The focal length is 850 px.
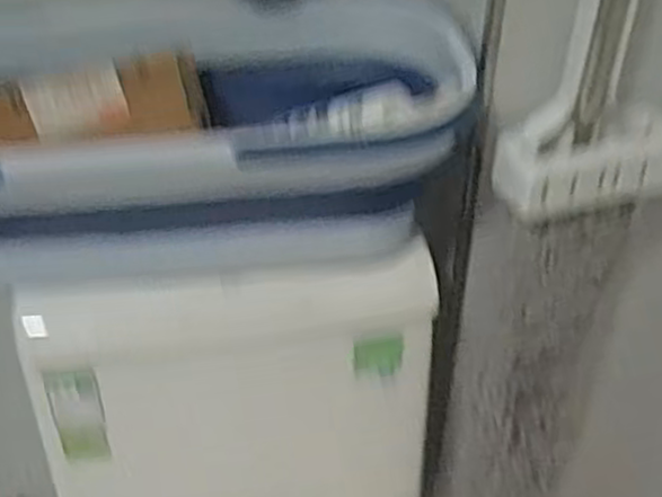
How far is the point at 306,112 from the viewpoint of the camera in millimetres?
710

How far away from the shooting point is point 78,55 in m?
0.738

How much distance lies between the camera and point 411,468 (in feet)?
2.829

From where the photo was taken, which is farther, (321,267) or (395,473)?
(395,473)

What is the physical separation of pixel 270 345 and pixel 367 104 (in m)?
0.228

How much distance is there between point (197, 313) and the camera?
73.0 centimetres

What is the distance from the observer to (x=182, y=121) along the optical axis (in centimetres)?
66.9

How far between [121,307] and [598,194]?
0.401 m

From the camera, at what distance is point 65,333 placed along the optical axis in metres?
0.707

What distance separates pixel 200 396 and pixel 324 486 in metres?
0.180

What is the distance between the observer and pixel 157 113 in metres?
0.664

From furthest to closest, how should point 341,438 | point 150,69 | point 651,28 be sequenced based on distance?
point 341,438, point 651,28, point 150,69

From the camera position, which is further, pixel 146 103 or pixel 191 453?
pixel 191 453

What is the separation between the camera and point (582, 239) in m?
0.727

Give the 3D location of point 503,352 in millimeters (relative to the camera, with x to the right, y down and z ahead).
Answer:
(158, 96, 795)

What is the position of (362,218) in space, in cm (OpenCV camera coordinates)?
(2.6, -2.6, 73.6)

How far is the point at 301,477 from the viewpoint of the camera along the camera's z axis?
84.8cm

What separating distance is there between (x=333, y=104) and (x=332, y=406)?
28.3cm

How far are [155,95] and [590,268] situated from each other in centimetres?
40.1

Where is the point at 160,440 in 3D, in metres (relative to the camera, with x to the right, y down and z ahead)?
(-0.159, 0.179, 0.780)

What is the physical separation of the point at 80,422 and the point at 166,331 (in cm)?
11.5

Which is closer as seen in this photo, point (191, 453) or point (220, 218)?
point (220, 218)

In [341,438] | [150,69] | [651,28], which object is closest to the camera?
[150,69]
